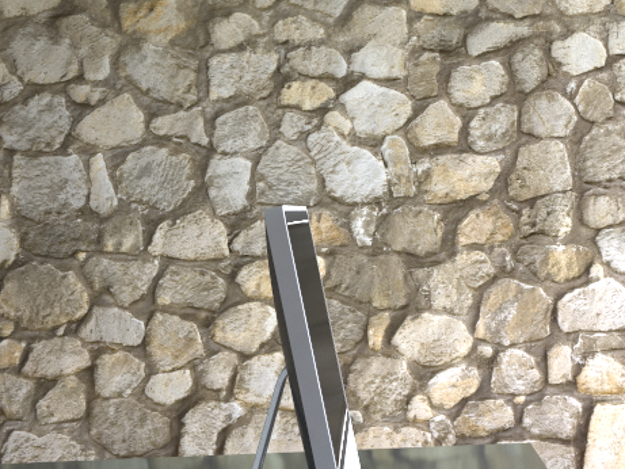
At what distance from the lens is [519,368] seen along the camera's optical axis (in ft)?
10.6

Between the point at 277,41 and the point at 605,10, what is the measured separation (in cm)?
90

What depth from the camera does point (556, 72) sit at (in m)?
3.21

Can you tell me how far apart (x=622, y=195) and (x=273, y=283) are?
198cm

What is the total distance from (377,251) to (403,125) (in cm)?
35

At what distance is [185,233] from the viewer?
3.26 meters

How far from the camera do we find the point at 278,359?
326cm

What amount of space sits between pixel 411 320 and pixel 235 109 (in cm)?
74

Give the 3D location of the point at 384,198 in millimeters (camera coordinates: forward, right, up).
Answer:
(3249, 194, 97)

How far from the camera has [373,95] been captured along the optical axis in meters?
3.23

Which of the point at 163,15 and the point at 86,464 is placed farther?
the point at 163,15

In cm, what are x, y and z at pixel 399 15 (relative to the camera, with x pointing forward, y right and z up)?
(322, 23, 59)

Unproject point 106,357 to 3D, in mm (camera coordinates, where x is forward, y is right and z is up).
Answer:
(3284, -543, -320)

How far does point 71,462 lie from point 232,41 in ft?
4.18

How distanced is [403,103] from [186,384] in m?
0.94

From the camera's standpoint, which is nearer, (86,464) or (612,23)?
(86,464)

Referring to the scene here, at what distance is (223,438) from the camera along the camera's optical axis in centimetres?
327

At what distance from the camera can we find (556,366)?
322 centimetres

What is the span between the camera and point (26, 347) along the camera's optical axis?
10.8 ft

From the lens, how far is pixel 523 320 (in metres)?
3.22

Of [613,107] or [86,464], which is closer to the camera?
[86,464]
